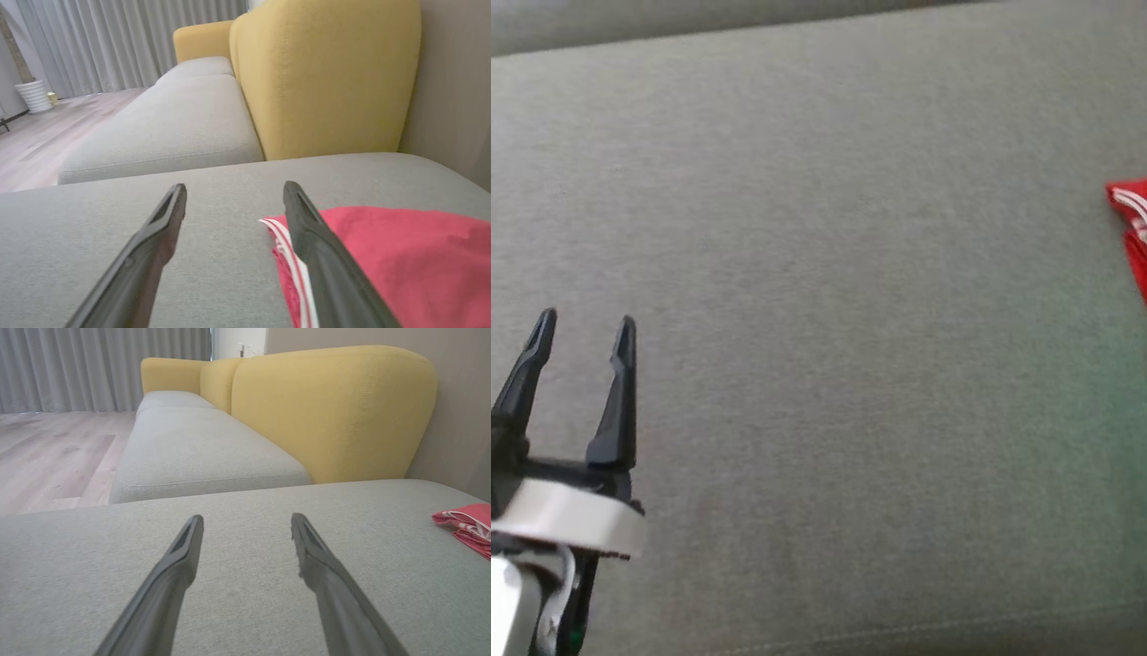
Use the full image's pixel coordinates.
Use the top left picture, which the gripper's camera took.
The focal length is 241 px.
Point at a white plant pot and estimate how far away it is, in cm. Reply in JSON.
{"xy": [35, 96], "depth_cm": 291.3}
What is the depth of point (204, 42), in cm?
258.6
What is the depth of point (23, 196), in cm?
44.6
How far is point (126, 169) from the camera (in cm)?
61.0
